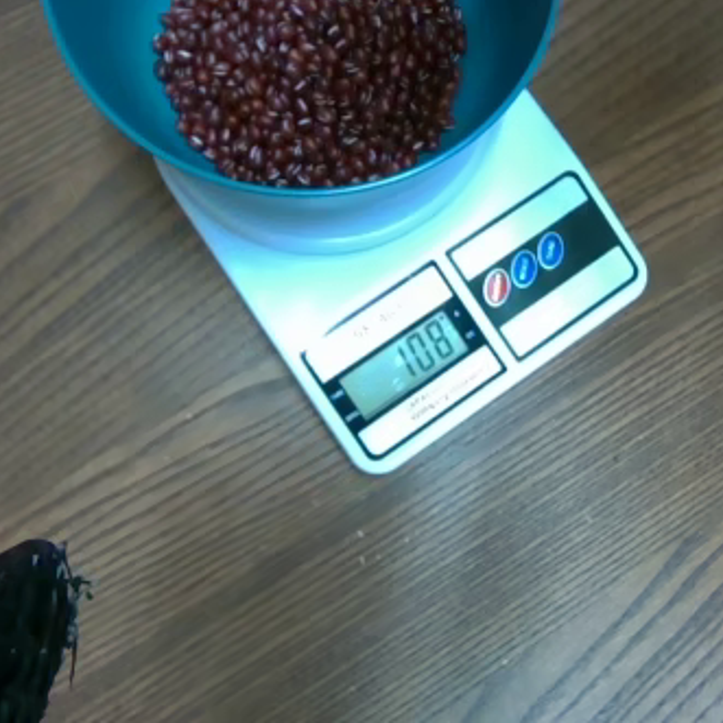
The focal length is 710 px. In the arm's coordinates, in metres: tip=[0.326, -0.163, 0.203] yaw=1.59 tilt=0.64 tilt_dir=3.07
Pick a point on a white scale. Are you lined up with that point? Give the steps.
White scale: at (418, 289)
Spot straight below the gripper: (380, 500)
Offset right in the image ≈ 0.014 m
Offset up in the image ≈ 0.086 m
Image right, in the arm's axes = (cos(yaw), sin(yaw)) = (cos(1.59), sin(1.59)) = (-0.019, 1.000)
Image up, in the arm's axes = (-sin(yaw), cos(yaw)) = (-1.000, -0.019)
Move = offset right · image right + offset up · image up = 0.014 · (-0.019, 1.000) + 0.086 · (-1.000, -0.019) = (-0.086, 0.012) m
Goal = tip + move = (0.326, -0.163) + (-0.086, 0.012) = (0.240, -0.151) m
Distance to move = √((-0.086)² + 0.012²) = 0.087 m
Lined up (within 0.02 m)? 0.087 ≥ 0.02, so no
